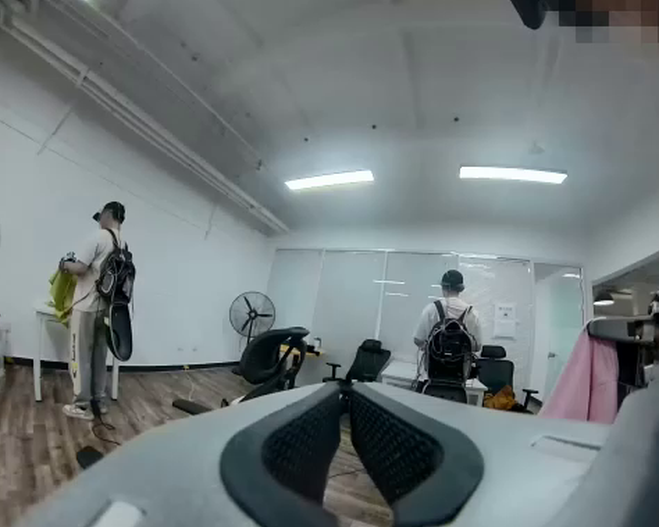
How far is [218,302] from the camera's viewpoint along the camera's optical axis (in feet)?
11.180

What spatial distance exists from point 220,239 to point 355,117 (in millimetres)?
2885

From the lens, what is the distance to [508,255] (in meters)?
2.575

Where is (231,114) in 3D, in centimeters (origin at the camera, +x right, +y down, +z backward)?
(-157.9, -238.9, -287.1)

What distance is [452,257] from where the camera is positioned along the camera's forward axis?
9.637ft

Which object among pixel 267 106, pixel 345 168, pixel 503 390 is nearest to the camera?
pixel 503 390

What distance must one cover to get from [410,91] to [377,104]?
47.2cm

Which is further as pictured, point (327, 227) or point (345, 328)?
point (327, 227)

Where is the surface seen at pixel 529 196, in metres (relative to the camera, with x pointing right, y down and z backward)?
(3.373, -1.232, -2.655)

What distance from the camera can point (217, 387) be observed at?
250.3 cm

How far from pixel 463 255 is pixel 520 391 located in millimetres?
2198

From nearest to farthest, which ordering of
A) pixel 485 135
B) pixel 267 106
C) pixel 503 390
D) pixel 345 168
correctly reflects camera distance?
1. pixel 503 390
2. pixel 485 135
3. pixel 267 106
4. pixel 345 168

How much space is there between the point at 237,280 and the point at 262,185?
1.917 metres

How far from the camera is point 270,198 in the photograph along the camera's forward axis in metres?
4.298

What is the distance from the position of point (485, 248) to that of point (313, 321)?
3074 millimetres

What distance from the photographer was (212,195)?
3286 mm

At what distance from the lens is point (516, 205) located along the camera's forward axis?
275.7cm

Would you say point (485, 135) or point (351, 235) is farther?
point (351, 235)

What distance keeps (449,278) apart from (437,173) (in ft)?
7.983

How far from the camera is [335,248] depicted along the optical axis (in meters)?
3.782

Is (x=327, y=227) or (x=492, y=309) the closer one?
(x=492, y=309)

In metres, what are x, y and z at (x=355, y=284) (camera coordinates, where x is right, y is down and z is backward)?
(0.423, 0.343, -3.414)

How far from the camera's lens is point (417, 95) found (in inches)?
83.03
